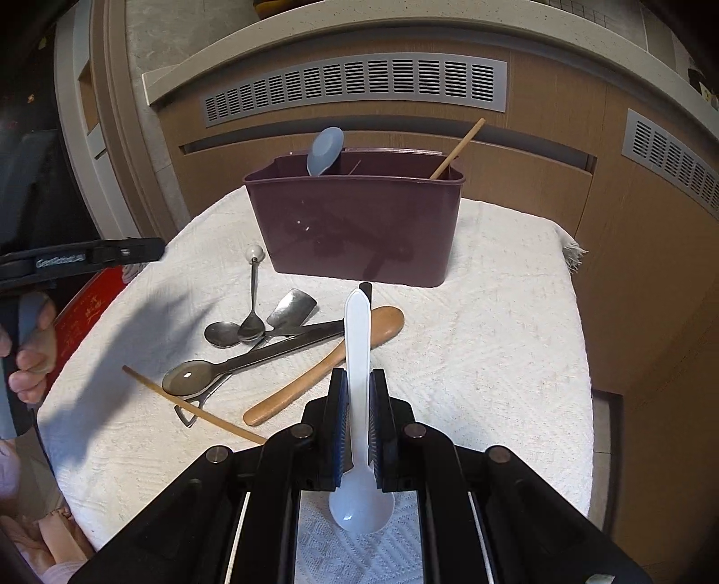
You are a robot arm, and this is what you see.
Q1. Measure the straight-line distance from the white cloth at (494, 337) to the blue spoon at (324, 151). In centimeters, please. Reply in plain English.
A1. The vector from the white cloth at (494, 337) to the blue spoon at (324, 151) has a length of 23.0 centimetres.

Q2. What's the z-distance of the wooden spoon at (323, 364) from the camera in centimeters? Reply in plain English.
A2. The camera is separated from the wooden spoon at (323, 364) by 19.4 centimetres.

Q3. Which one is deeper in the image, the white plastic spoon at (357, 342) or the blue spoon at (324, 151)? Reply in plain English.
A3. Out of the blue spoon at (324, 151) and the white plastic spoon at (357, 342), the one further from the camera is the blue spoon.

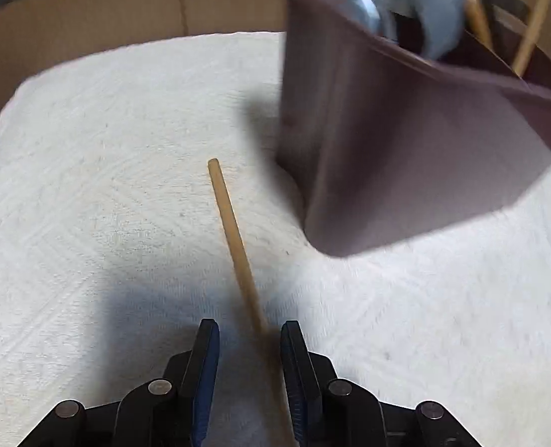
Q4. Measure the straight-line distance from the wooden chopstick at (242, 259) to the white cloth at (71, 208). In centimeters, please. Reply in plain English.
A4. The vector from the wooden chopstick at (242, 259) to the white cloth at (71, 208) has a length of 10.0 centimetres.

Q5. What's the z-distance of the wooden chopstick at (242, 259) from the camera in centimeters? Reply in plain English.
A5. The camera is separated from the wooden chopstick at (242, 259) by 14.0 centimetres.

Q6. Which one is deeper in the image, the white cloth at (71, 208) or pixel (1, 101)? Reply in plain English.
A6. Out of pixel (1, 101) and the white cloth at (71, 208), the one further from the camera is pixel (1, 101).

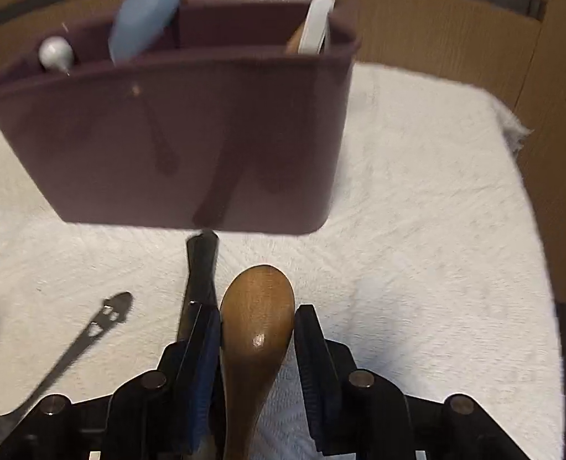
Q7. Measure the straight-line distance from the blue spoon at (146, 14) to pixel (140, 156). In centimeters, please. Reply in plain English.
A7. The vector from the blue spoon at (146, 14) to pixel (140, 156) has a length of 8.0 centimetres.

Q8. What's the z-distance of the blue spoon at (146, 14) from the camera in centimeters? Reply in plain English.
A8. The camera is separated from the blue spoon at (146, 14) by 14.2 centimetres.

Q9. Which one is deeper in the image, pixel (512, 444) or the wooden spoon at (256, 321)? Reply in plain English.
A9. Out of the wooden spoon at (256, 321) and pixel (512, 444), the one further from the camera is the wooden spoon at (256, 321).

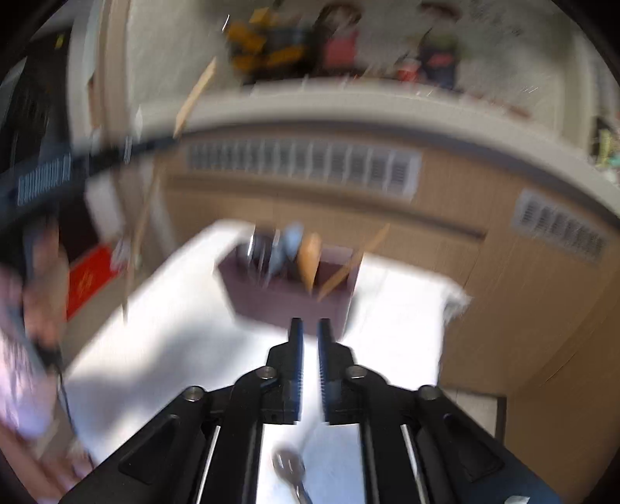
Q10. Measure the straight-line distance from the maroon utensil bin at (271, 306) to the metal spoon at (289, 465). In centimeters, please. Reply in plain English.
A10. The vector from the maroon utensil bin at (271, 306) to the metal spoon at (289, 465) has a length of 20.4 centimetres.

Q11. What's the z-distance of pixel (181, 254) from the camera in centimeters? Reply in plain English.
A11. The camera is separated from pixel (181, 254) by 50.3 centimetres.

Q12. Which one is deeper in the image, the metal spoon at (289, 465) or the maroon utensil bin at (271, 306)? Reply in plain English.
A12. Out of the maroon utensil bin at (271, 306) and the metal spoon at (289, 465), the one further from the camera is the maroon utensil bin.

